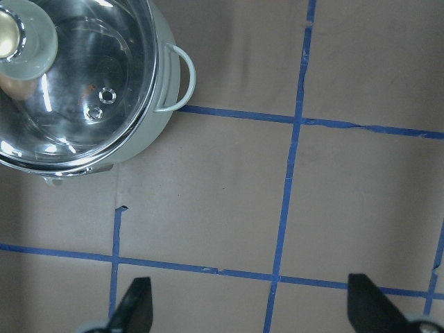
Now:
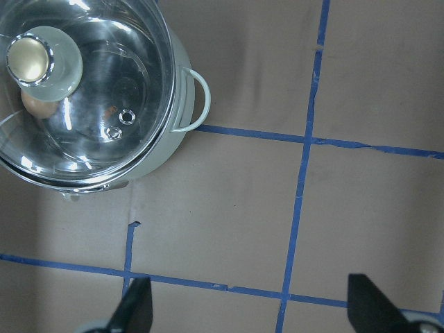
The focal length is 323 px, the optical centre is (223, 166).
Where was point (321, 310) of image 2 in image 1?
[311, 291]
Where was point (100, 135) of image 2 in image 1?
[82, 117]
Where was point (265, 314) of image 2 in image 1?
[255, 296]
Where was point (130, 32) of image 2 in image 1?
[110, 8]
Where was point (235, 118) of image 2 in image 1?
[223, 99]
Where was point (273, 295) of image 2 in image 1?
[263, 277]
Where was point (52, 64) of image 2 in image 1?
[24, 39]
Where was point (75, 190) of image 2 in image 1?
[57, 174]
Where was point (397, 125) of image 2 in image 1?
[388, 104]
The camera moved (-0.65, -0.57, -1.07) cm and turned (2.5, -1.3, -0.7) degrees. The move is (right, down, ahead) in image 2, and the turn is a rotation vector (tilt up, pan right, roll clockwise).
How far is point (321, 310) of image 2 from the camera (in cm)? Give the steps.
Match in image 1: (311, 291)
Lens distortion: small
Without the rotation = (311, 291) rotated by (-2.5, 1.3, 0.7) degrees = (319, 310)
Disparity in x = 319 - 321 = -2 px, too small to triangulate
Depth: about 48.7 cm
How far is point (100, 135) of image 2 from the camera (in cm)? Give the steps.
Match in image 1: (82, 117)
Lens distortion: small
Without the rotation = (82, 117) rotated by (-2.5, 1.3, 0.7) degrees = (92, 130)
Disparity in x = 92 - 100 = -8 px, too small to triangulate
Depth: about 42.2 cm
